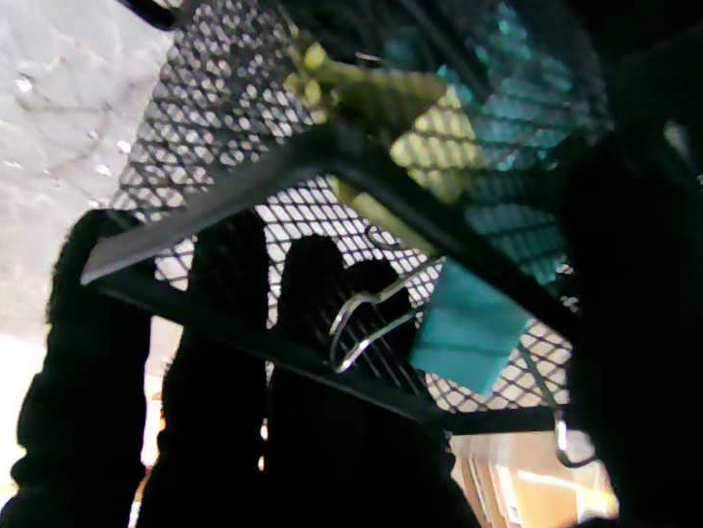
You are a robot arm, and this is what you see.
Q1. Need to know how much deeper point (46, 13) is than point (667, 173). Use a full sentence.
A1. The additional distance from the camera to point (46, 13), beyond point (667, 173), is 0.075 m.

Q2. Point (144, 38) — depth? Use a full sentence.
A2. The photo places point (144, 38) at a depth of 0.151 m.

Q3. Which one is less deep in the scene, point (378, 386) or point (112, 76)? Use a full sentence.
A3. In the comparison between point (378, 386) and point (112, 76), the closer to the camera is point (378, 386).

